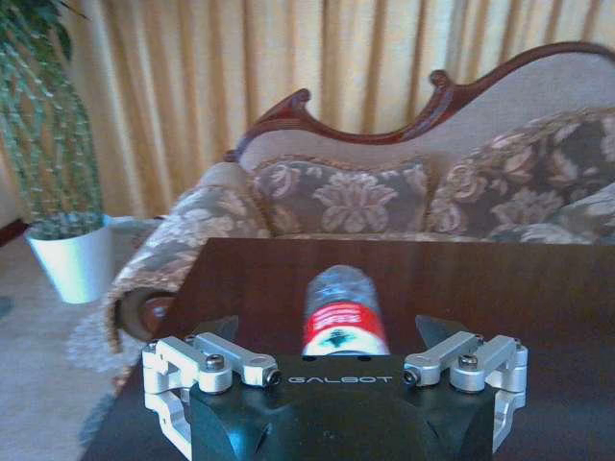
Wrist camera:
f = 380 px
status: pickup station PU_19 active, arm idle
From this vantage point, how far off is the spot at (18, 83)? 1.38 metres
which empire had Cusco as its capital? The Inca Empire
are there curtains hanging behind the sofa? Yes, behind the sofa
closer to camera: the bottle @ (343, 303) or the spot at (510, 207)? the bottle @ (343, 303)
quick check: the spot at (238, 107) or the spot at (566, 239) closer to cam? the spot at (566, 239)
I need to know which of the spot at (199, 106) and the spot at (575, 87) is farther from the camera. the spot at (199, 106)
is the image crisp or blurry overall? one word Blurry
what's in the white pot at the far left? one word Plant
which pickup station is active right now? The active pickup station is PU_19.
